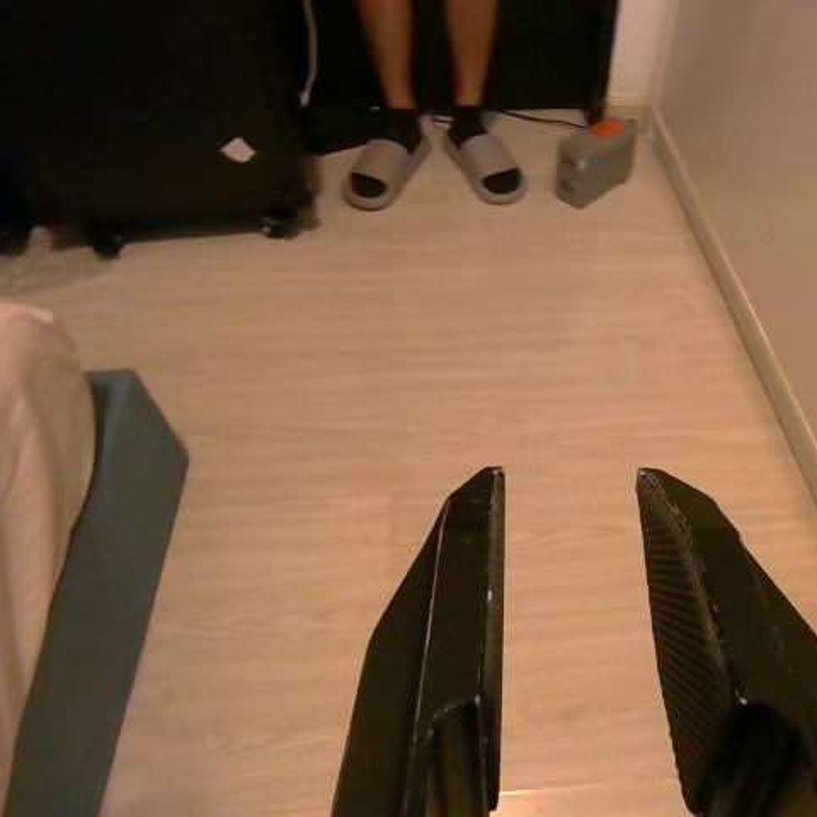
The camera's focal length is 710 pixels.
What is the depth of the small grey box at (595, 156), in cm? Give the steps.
Physical size ≈ 14.3 cm
Edges: (592, 199), (599, 123)
Apparent size = sqrt((599 - 592)^2 + (199 - 123)^2) = 76 px
Distance from the camera = focal length * physical size / apparent size = 710 * 14.3 / 76 = 133.6 cm
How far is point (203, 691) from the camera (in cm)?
80.1
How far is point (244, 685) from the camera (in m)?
0.807
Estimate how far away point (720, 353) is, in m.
1.160
